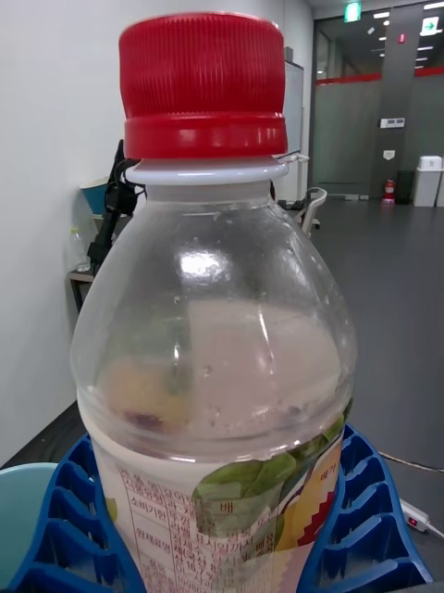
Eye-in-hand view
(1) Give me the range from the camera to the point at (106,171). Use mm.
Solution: The depth is 1875 mm.
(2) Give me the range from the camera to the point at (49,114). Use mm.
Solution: The depth is 1523 mm.
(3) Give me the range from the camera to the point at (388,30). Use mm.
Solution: The depth is 5090 mm.
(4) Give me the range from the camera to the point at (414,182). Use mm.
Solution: The depth is 5665 mm.
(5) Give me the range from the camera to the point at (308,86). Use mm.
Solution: The depth is 5560 mm.
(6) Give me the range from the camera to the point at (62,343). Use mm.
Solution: The depth is 1765 mm.
